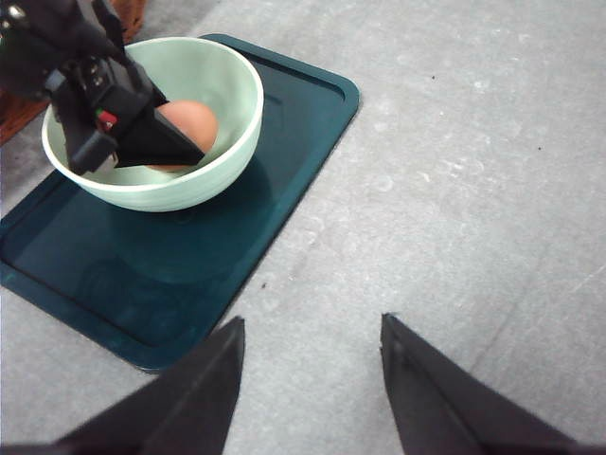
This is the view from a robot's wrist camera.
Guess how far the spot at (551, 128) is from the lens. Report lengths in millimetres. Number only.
346
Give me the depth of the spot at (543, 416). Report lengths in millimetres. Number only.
235
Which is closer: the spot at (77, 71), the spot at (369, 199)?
spot at (77, 71)
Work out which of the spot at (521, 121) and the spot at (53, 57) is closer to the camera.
spot at (53, 57)
